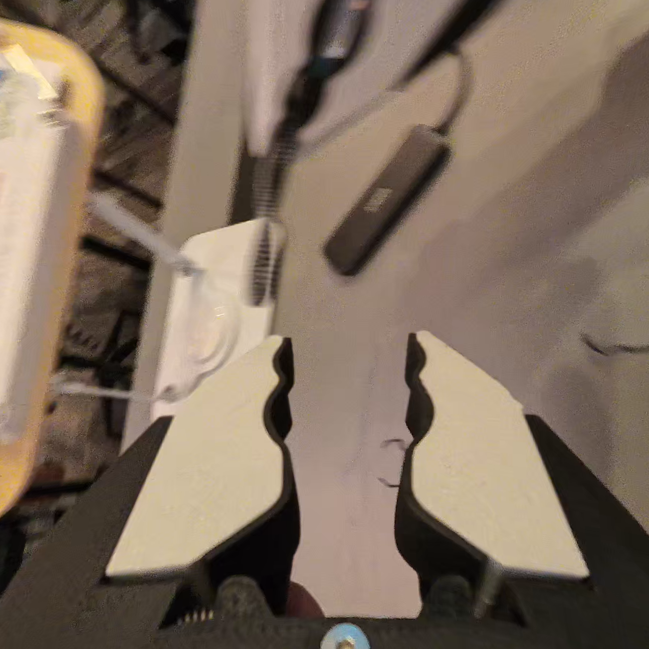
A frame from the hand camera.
(1) Tell me how far it is between the point at (x=142, y=505) and the point at (x=263, y=235). I need it in centimeters.
Solution: 13
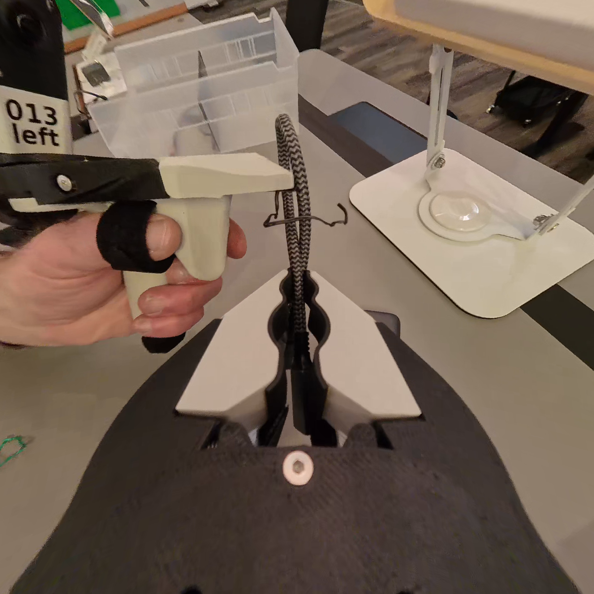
(2) Tell me how far it is between the point at (x=282, y=327) and the point at (x=279, y=64). I need it in centimeters.
Solution: 55
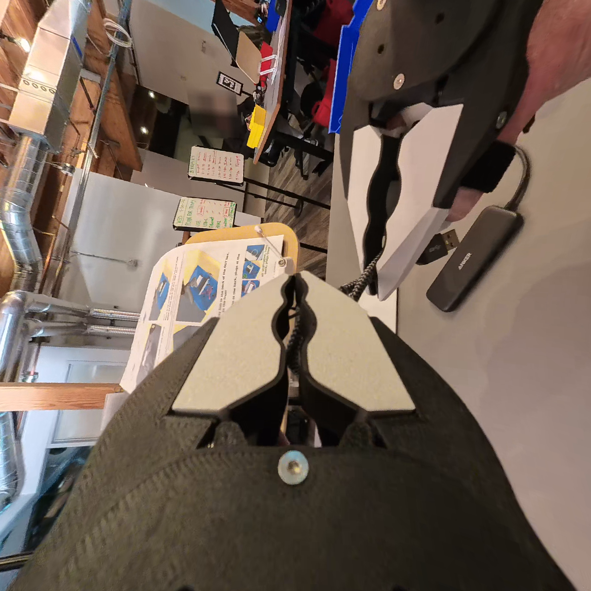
(3) Tell me how far it is between the point at (x=44, y=491) and the point at (x=347, y=152). I need it in centimeters.
Solution: 494
